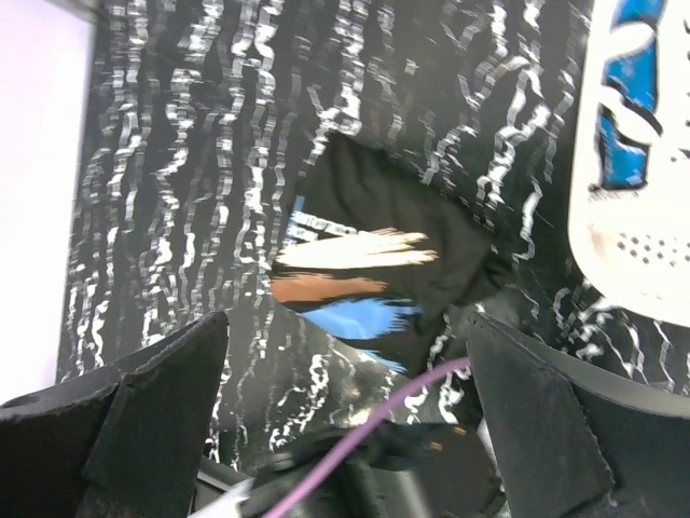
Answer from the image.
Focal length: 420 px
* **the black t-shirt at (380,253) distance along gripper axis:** 230mm.
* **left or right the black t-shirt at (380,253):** Right.
